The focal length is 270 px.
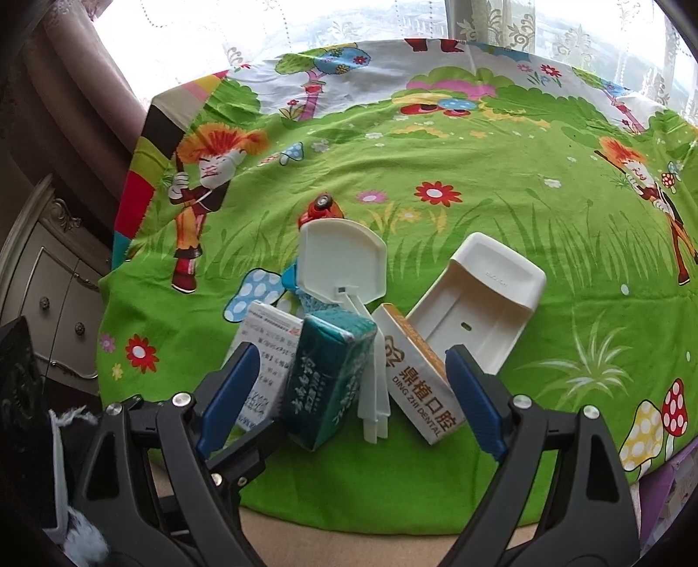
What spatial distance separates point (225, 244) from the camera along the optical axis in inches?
9.21

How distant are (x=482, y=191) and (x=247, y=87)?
39.6 cm

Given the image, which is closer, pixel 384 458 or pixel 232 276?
pixel 384 458

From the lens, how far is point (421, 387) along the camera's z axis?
123 millimetres

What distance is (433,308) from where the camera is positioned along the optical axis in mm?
160

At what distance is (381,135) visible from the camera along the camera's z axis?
28.2 cm

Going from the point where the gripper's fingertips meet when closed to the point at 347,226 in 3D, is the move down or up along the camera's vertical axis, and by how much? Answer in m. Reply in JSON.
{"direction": "up", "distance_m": 0.063}

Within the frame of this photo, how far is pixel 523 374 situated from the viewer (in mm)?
130

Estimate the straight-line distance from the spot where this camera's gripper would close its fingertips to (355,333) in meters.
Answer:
0.024

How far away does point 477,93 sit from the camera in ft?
1.025

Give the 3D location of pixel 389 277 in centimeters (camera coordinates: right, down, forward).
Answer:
(2.5, 0.4, 18.4)

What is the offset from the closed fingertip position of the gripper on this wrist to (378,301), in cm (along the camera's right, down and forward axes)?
(1.5, -1.7, 4.5)

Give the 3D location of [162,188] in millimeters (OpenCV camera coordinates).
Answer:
(-225, -98, 248)

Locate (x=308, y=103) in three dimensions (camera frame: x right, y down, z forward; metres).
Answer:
(-0.068, -0.254, 0.345)

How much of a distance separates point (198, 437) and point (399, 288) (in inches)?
5.76

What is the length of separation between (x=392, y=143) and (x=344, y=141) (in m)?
0.057

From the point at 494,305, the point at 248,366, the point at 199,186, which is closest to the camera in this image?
the point at 248,366

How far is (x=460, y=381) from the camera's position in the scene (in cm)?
9.4

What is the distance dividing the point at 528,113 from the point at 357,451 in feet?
1.446

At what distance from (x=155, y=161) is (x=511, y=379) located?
15.48 inches

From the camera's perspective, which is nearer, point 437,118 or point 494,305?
point 494,305

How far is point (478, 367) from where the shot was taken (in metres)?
0.091

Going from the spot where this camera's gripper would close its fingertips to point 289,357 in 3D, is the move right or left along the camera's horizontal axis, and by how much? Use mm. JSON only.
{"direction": "left", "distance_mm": 32}

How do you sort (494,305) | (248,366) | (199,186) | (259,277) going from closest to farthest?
(248,366) → (494,305) → (259,277) → (199,186)

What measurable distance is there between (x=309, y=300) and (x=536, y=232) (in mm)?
179

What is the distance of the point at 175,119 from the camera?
245mm

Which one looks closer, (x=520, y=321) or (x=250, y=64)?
(x=520, y=321)
